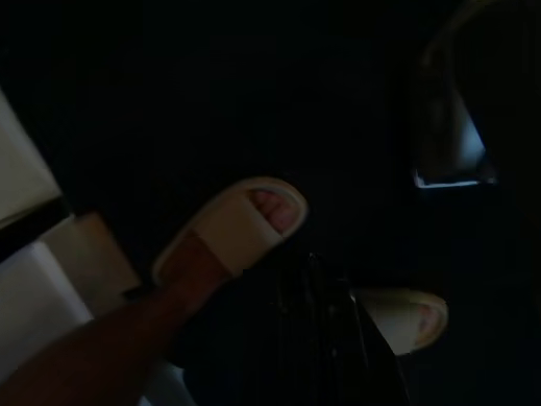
Q1. Say which is more distant from the camera: the point at (65, 385) or the point at (22, 110).
A1. point at (22, 110)

Q2. Please report the distance between the lens and the point at (9, 123). (Unit: metres) Digits only.
A2. 0.586

Q3. Answer this for the image: the point at (181, 396) closer to the camera than the pale slipper at (244, 224)?
A3. nope

Q4. How far does the point at (216, 237) lie from the point of view of this shot in metres? Digits only.
A4. 0.581

Q5. Tell me the distance between the pale slipper at (244, 224) and the point at (216, 237). (Unit: metres) Digits only.
A5. 0.043

Q6. the depth at the point at (21, 129) in metres? Digits only.
A6. 0.596

